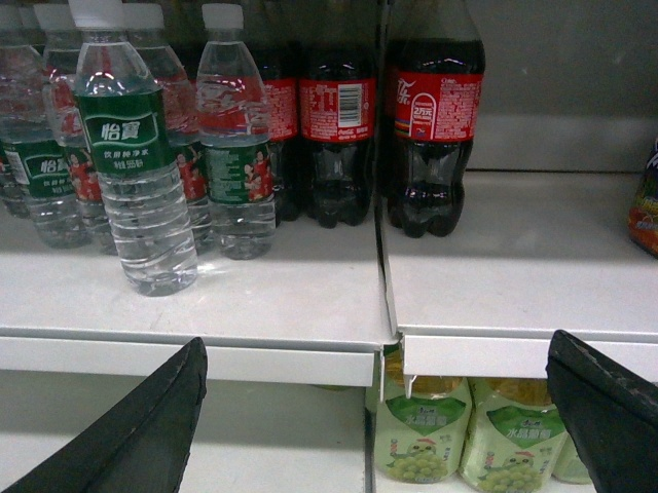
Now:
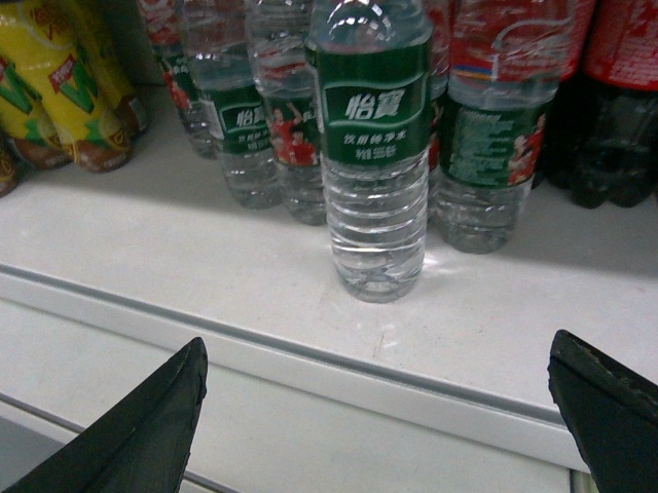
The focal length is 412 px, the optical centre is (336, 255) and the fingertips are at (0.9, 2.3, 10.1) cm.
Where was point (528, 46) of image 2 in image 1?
[237, 107]
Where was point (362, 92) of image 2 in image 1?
[110, 122]
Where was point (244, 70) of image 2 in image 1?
[45, 128]
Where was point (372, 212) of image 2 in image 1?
[136, 211]
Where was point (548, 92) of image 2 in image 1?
[260, 137]
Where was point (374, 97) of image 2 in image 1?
[118, 125]
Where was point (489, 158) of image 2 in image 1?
[231, 181]
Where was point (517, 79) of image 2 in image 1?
[234, 127]
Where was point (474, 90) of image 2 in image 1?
[211, 136]
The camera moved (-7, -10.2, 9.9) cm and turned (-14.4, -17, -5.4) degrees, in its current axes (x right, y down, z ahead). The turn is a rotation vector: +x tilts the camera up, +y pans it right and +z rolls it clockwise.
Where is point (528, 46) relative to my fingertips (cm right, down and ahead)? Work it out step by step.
Same point in image 1: (237, 107)
Lens distortion: small
Without the rotation = (237, 107) rotated by (14.4, 17, 5.4) degrees = (378, -24)
Parallax in x = 378 - 528 = -150 px
Pixels from centre = 378 - 336 = 42 px
Depth = (focal length * move right - pixels from centre * move ahead) / parallax = (412 * (-7) - 42 * 9.9) / (-150) = (-2884 - 415.8) / (-150) = -3299.8 / (-150) = 22.0 cm
Right of the camera ~ 10.4 cm
Down from the camera ~ -11.3 cm
Offset = (right, down, depth) - fingertips = (10.4, -11.3, 22.0) - (0.9, 2.3, 10.1) = (9.5, -13.6, 11.9) cm
Between the fingers? no
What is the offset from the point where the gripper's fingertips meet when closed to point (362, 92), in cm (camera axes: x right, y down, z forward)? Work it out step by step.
Same point in image 1: (110, 122)
Lens distortion: small
Without the rotation = (110, 122) rotated by (14.4, 17, 5.4) degrees = (251, 1)
Parallax in x = 251 - 362 = -111 px
Pixels from centre = 251 - 336 = -85 px
Depth = (focal length * move right - pixels from centre * move ahead) / parallax = (412 * (-7) - (-85) * 9.9) / (-111) = (-2884 - (-841.5)) / (-111) = -2042.5 / (-111) = 18.4 cm
Right of the camera = (x - centre x) * depth / focal length = (362 - 336) * 18.4 / 412 = 1.2 cm
Down from the camera = (y - centre y) * depth / focal length = (92 - 255) * 18.4 / 412 = -7.3 cm
Offset = (right, down, depth) - fingertips = (1.2, -7.3, 18.4) - (0.9, 2.3, 10.1) = (0.3, -9.6, 8.3) cm
Between the fingers? no
